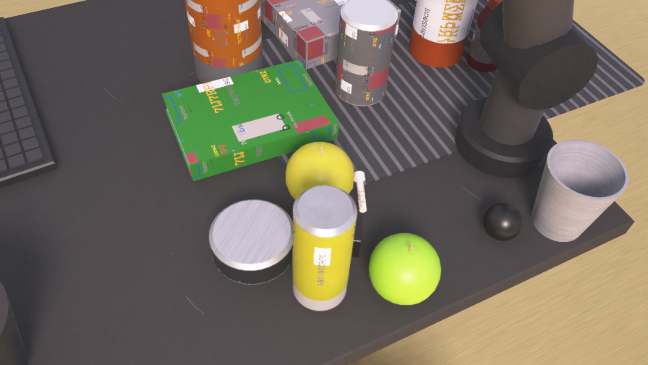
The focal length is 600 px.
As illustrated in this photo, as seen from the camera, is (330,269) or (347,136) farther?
(347,136)

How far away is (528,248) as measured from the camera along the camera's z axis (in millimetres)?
634

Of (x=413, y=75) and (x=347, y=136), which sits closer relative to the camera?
(x=347, y=136)

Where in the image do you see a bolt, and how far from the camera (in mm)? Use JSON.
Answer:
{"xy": [360, 190], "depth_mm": 659}

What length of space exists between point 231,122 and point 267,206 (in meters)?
0.134

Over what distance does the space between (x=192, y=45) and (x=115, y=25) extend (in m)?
0.180

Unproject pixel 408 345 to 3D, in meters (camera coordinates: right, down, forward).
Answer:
(0.179, 0.344, 1.261)

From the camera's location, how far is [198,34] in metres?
0.706

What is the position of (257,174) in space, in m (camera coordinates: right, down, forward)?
(-0.076, -0.009, 0.682)

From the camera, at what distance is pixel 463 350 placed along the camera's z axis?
1.260m

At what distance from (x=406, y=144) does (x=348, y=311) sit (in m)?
0.234

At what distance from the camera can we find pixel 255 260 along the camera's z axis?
569 mm

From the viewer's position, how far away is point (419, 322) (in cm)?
57.7

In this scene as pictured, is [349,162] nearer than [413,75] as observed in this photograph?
Yes

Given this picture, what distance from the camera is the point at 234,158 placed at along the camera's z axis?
2.200ft

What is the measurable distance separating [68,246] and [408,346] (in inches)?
32.74

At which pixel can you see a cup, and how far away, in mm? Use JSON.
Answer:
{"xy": [582, 176], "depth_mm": 637}

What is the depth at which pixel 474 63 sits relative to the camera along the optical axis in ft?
2.648

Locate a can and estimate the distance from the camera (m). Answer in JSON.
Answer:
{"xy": [252, 241], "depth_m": 0.583}

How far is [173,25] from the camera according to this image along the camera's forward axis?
0.851m
